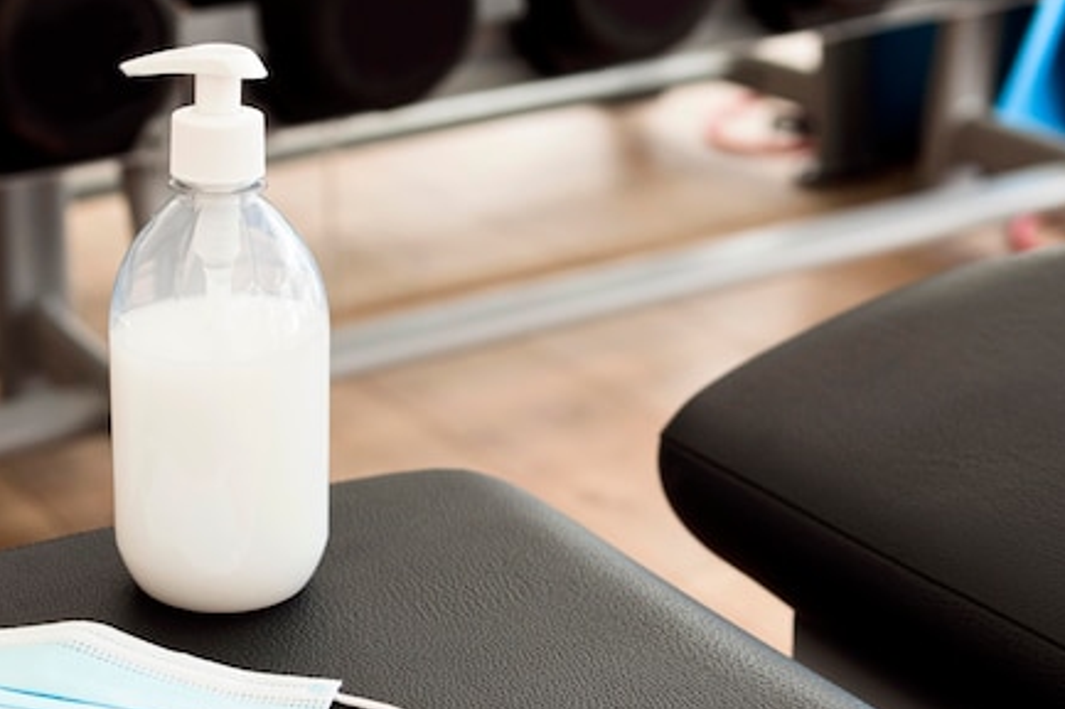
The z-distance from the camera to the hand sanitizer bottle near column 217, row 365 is 1.101m.
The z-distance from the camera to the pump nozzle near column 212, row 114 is 1.082m.
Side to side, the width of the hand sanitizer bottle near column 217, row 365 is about 0.075m.
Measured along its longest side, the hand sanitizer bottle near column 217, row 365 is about 0.201m.
